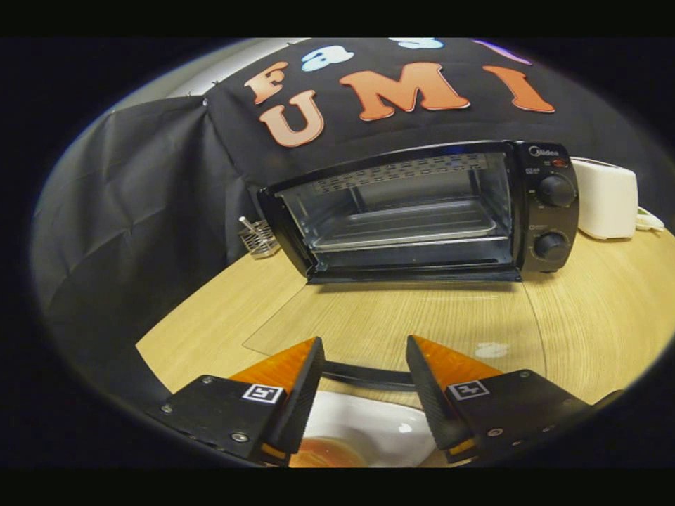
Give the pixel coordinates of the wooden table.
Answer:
(616,316)

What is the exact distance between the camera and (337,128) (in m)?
0.692

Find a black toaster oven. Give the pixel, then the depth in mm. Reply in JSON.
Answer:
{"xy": [543, 214], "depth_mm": 132}

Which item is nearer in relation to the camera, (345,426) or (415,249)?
(345,426)

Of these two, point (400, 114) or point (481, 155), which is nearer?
point (481, 155)

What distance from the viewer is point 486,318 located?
0.186m

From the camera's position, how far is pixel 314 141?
770mm

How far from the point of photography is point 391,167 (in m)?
0.206

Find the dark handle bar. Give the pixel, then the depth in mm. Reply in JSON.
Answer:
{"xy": [368, 377], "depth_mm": 158}

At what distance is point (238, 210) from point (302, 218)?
87.2 centimetres

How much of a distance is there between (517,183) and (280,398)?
22.0 centimetres

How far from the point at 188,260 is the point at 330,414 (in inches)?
39.36

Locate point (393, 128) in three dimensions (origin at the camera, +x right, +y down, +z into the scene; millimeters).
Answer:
(162, -455, 611)

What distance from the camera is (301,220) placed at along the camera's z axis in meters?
0.330

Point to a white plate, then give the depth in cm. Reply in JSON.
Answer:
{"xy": [375, 422], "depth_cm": 12.7}

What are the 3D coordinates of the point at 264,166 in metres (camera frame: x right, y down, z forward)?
(-0.348, -0.459, 0.961)

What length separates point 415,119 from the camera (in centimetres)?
55.6

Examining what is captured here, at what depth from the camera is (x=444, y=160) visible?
17.7 centimetres

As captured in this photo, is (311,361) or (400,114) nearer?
(311,361)

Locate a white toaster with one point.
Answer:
(605, 198)

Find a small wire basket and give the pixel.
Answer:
(257, 237)

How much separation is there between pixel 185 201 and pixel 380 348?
1.040 m

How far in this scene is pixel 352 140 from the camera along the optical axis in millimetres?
706
